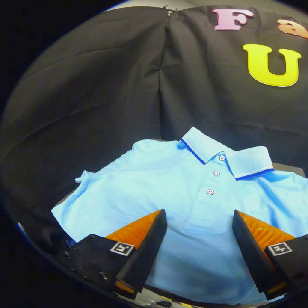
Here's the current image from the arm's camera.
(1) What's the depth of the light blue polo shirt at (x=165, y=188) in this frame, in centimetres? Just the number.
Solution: 18.6
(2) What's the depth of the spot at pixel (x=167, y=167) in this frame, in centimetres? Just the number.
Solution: 23.1
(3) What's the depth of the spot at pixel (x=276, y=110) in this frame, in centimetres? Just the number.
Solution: 46.5
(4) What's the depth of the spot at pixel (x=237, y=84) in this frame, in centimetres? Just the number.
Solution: 53.9
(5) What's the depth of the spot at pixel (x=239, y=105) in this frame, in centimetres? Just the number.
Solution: 58.1
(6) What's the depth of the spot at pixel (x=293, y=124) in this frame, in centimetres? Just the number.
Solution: 42.0
